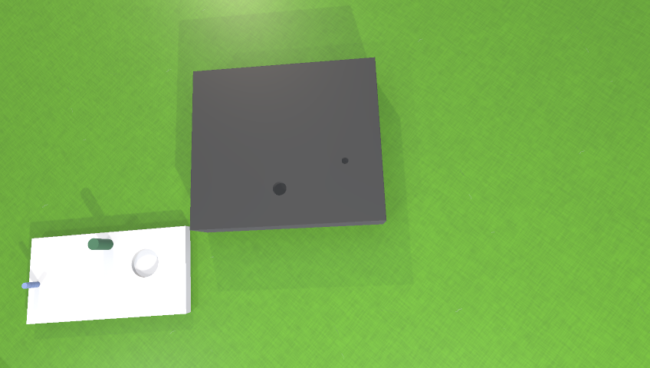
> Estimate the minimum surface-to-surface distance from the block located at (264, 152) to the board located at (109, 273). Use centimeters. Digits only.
2
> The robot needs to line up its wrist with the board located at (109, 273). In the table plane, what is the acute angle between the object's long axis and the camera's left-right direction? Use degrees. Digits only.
4
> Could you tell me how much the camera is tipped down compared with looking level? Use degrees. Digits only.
79
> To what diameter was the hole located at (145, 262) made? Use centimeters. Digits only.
3
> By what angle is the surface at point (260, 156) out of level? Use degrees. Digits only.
0
